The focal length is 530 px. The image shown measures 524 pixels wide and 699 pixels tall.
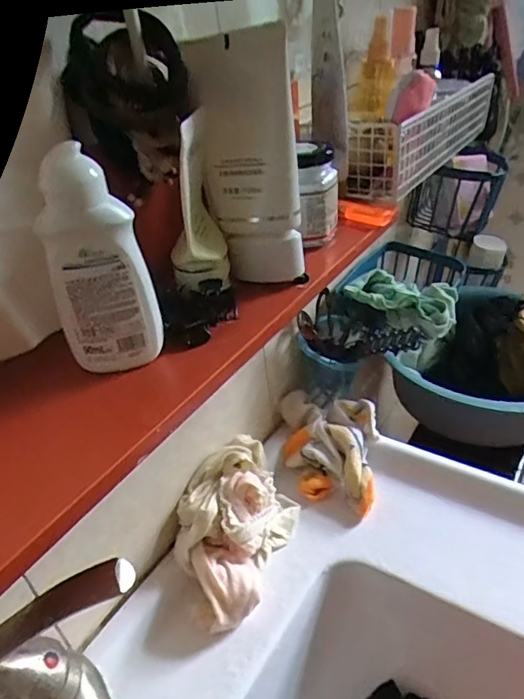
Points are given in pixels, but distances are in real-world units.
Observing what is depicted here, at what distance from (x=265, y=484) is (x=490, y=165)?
0.545 m

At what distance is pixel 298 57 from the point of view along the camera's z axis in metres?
0.455

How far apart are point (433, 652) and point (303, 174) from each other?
0.419 m

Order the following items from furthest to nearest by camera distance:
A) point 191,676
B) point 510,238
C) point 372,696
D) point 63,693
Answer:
1. point 510,238
2. point 372,696
3. point 191,676
4. point 63,693

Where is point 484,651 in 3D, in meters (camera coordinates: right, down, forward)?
(0.187, 0.255, 0.444)

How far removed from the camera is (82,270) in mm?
257

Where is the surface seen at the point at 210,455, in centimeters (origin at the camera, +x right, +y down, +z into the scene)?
(-5.0, 10.3, 51.1)

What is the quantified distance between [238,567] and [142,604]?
0.091 m

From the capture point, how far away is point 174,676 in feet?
1.415

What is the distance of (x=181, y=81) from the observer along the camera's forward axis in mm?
297

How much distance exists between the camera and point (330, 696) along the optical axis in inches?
19.16

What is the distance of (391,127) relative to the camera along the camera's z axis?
44.9 centimetres

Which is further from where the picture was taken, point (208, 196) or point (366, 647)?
point (366, 647)

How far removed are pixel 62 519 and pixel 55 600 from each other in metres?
0.070

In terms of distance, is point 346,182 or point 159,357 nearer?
point 159,357

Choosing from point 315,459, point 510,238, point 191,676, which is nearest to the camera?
point 191,676

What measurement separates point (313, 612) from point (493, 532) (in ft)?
0.620

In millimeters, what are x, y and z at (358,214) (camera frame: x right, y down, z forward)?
(81, -113, 442)

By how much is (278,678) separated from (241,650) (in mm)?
89

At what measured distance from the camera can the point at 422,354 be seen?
0.778 meters

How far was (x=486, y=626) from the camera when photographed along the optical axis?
0.444 m

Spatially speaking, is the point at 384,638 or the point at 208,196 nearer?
the point at 208,196

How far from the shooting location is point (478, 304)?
31.47 inches
